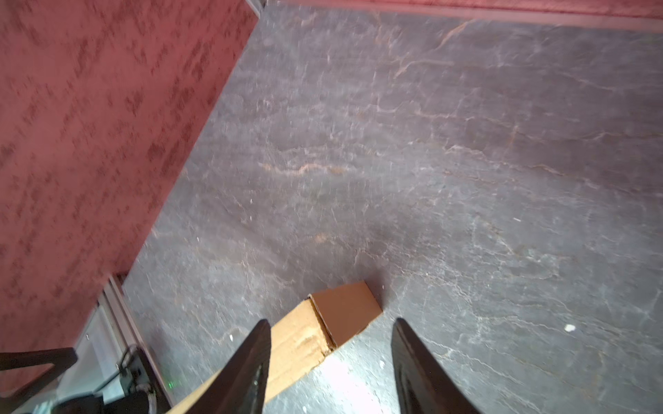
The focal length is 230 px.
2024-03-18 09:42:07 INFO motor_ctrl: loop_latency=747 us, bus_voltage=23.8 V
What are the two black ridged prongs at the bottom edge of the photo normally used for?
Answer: Grasping and holding objects
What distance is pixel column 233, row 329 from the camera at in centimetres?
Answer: 37.8
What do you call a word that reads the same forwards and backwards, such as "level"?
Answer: A palindrome
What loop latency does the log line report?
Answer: 747 us
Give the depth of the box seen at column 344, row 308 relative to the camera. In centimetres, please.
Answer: 21.2
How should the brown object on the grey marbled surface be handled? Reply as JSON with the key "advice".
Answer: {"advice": "Hold it gently by opposite sides and avoid squeezing hard, so it isn't dented."}
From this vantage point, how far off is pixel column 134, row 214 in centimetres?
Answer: 55.8
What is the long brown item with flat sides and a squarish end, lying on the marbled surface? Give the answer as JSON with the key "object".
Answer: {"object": "cardboard box"}
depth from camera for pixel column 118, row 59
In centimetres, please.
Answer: 43.2
